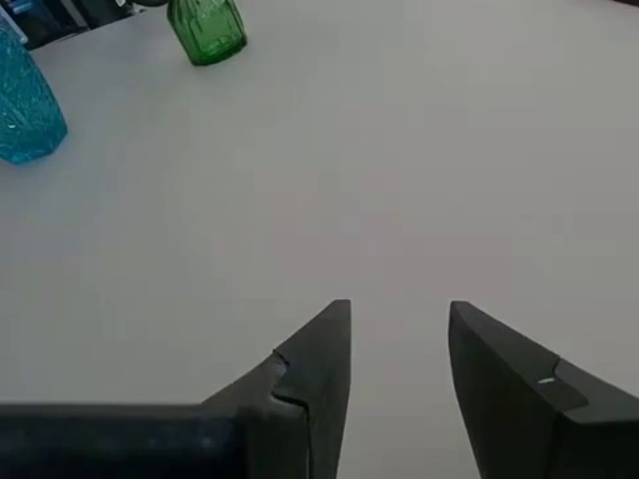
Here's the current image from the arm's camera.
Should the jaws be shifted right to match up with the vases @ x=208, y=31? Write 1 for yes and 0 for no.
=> 0
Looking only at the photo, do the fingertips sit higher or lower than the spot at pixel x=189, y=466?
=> higher
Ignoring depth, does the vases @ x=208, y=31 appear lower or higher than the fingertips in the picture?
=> higher
